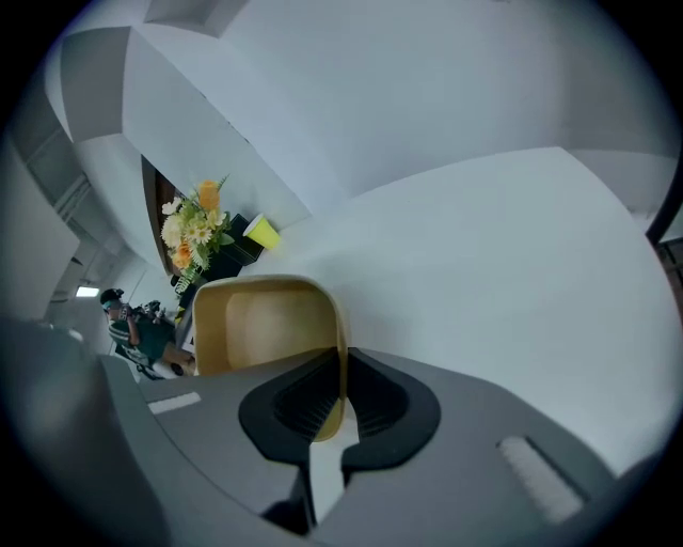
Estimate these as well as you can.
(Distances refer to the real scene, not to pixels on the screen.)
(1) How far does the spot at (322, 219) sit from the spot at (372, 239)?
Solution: ~15.8 centimeters.
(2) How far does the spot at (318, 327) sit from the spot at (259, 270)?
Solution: ~31.1 centimeters.
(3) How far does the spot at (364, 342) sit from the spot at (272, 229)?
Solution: ~36.8 centimeters.
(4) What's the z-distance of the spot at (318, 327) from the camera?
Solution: ~13.5 centimeters.
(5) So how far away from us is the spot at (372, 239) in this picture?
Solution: ~21.5 centimeters.
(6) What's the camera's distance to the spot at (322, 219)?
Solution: ~33.1 centimeters.
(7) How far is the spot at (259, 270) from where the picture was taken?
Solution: ~37.8 centimeters.
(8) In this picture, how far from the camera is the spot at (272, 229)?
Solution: ~39.5 centimeters.
